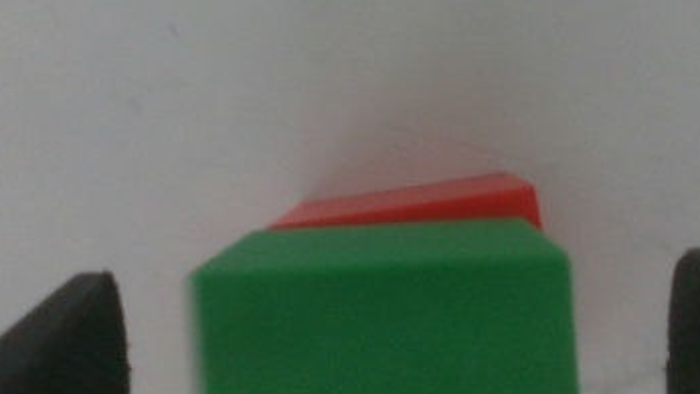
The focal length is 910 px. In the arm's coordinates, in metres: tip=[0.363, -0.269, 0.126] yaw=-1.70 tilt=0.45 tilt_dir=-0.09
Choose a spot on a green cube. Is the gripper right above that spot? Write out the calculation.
Green cube: at (385, 334)
Where the gripper would land: (412, 325)
Gap right in the image ~ -0.004 m
Gap up in the image ~ -0.001 m
Image right, in the arm's axes = (cos(yaw), sin(yaw)) = (cos(-1.70), sin(-1.70)) = (-0.129, -0.992)
Image up, in the arm's axes = (-sin(yaw), cos(yaw)) = (0.992, -0.129)
Move = gap right * image right + gap up * image up = -0.004 * (-0.129, -0.992) + (-0.001) * (0.992, -0.129) = (0.000, 0.004) m
Target = tip + move = (0.363, -0.269) + (0.000, 0.004) = (0.363, -0.265) m
Distance to move = sqrt(0.000**2 + 0.004**2) = 0.004 m
Lined up (within 0.02 m)? 0.004 < 0.02, so yes
